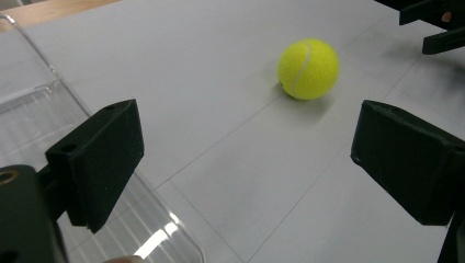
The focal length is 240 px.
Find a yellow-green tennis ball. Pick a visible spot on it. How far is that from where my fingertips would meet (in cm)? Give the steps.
Where the fingertips would meet: pixel (243, 121), depth ≈ 10.8 cm
Yellow-green tennis ball: pixel (308, 61), depth ≈ 24.0 cm
Ahead = object depth - fingertip depth = 24.0 - 10.8 = 13.2 cm
Right of the fingertips ≈ 7.2 cm
Down from the fingertips ≈ -6.6 cm
Straight-line distance = √(ahead² + right² + down²) = √(13.2² + 7.2² + (-6.6)²) = 16.4 cm
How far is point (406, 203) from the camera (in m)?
0.071
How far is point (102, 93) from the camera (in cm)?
25.5
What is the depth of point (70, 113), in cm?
23.6
